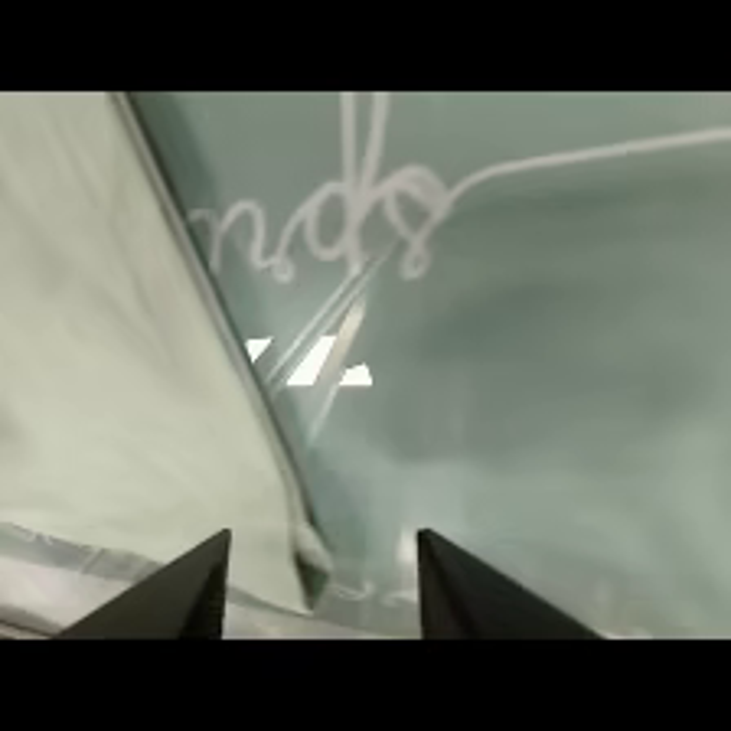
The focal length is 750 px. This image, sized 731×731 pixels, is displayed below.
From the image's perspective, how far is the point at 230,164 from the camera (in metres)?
0.159

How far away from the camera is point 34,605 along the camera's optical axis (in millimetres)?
386

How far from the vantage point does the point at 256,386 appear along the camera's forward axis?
0.200 metres

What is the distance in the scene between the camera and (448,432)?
18.3 cm

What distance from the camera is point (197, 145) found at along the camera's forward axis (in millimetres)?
160

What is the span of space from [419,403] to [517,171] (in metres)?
0.063

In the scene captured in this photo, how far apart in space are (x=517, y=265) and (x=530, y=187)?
0.65 inches

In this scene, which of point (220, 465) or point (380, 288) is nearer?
point (380, 288)

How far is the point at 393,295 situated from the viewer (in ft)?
0.537

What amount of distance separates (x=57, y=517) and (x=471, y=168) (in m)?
0.233

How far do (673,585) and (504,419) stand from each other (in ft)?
0.200

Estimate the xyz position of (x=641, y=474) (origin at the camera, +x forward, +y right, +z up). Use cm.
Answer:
(16.7, 7.2, -1.5)

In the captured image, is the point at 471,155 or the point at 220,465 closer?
the point at 471,155

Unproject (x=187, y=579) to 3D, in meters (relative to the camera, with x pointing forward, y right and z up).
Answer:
(0.158, -0.027, -0.037)

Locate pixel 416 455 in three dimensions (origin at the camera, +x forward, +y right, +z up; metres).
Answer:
(0.193, 0.025, -0.013)

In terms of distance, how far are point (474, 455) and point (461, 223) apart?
0.204 ft

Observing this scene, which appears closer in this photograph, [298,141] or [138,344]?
[298,141]

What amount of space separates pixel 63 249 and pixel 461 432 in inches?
4.47

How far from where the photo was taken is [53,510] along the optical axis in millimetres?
303

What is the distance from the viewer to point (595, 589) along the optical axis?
0.197 metres

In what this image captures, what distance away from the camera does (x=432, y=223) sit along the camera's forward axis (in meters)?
0.148
